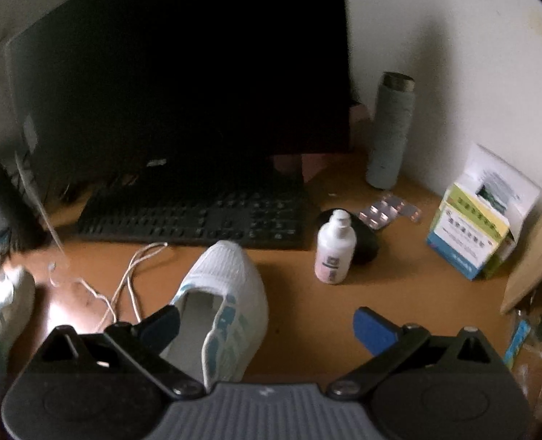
camera to the spot at pixel [334, 331] distance pls
Give it in centimeters. No need to be exact.

~30 cm.

Which one is less deep in the scene, the spot at pixel [423, 300] or the spot at pixel [163, 165]?

The spot at pixel [423, 300].

Depth reading at the spot at pixel [87, 299], in centimeters? No need to be exact.

~34 cm.

